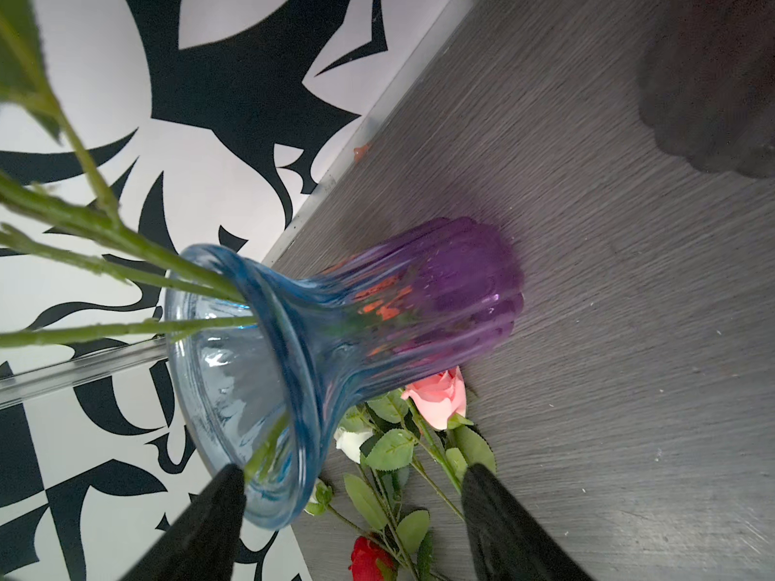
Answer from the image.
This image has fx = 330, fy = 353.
In image terms, to be aligned with the gripper, the peach rose at pixel (439, 392) must travel to the left.
Horizontally, the dark vase at pixel (739, 73) falls on this side of the gripper in the photo: right
Sliding the dark vase at pixel (739, 73) over to the peach rose at pixel (439, 392) would move it in the image in this vertical direction: down.
toward the peach rose at pixel (439, 392), the camera-relative depth direction for the dark vase at pixel (739, 73): farther
